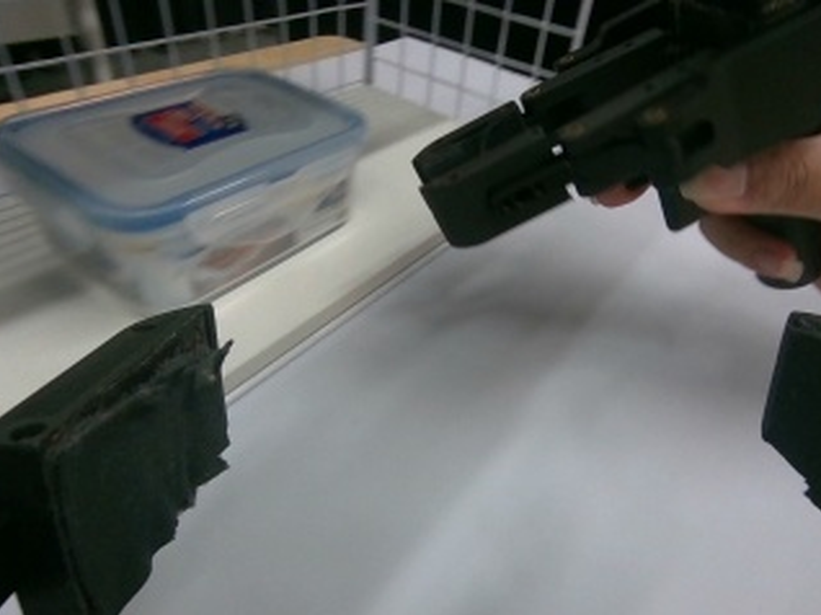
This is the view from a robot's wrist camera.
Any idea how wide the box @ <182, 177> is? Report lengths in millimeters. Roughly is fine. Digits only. 120
